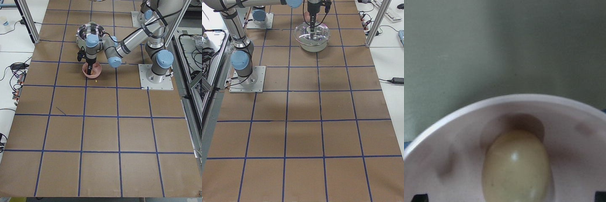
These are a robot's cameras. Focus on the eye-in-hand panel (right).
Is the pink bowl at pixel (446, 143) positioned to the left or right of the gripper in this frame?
Left
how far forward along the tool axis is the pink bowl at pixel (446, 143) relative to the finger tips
0.5 inches
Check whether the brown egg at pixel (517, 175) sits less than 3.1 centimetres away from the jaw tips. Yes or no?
Yes
